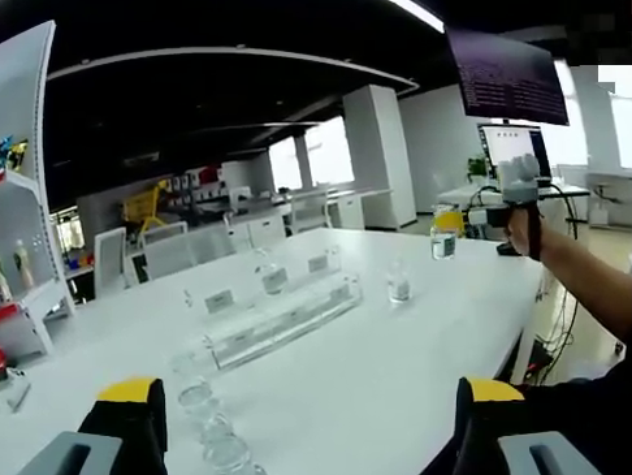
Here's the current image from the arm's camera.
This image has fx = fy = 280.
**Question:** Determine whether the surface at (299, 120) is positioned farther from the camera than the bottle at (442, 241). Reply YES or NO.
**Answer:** YES

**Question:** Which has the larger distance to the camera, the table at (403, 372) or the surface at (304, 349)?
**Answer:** surface at (304, 349)

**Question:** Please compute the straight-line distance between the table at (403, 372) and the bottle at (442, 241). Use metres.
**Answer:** 0.223

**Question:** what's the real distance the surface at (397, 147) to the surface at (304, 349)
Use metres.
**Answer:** 4.676

